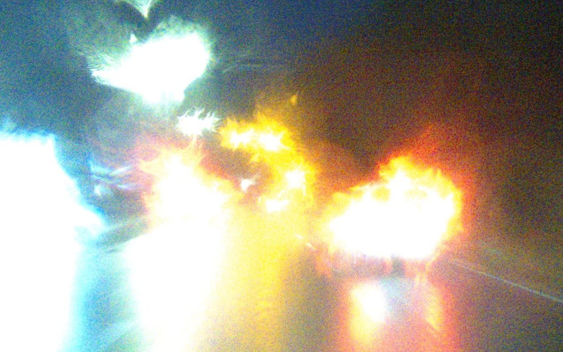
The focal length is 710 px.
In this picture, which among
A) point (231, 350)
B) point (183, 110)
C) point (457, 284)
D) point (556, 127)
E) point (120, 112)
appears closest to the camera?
point (231, 350)

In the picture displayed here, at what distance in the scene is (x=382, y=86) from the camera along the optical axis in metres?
42.4

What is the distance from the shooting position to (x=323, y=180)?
47.2ft

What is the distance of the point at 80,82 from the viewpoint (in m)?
21.4

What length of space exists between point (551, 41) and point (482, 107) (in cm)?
797

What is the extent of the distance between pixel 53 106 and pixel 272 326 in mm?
14782

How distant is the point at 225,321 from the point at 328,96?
5475cm

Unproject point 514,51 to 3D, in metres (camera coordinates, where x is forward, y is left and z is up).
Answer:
(25.90, -8.51, 4.35)

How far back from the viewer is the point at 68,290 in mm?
21280

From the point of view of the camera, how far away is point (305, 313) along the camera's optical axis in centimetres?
953

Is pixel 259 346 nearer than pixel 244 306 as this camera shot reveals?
Yes

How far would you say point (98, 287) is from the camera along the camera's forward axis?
2145cm

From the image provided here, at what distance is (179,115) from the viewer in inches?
2135

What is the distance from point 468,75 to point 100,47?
1635 cm

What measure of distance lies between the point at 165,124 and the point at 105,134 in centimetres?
3273

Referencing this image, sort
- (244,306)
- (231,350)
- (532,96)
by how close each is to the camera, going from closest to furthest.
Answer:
(231,350)
(244,306)
(532,96)

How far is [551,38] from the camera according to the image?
80.0 feet

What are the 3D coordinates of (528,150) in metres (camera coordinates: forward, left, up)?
(24.42, -8.57, 0.84)

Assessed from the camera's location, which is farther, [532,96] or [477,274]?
[532,96]

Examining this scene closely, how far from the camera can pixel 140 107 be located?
21906 mm

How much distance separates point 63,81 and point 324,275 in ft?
37.0

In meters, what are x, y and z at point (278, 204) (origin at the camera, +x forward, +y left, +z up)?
(49.76, 0.22, -1.92)

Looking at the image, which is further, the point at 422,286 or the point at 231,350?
the point at 422,286
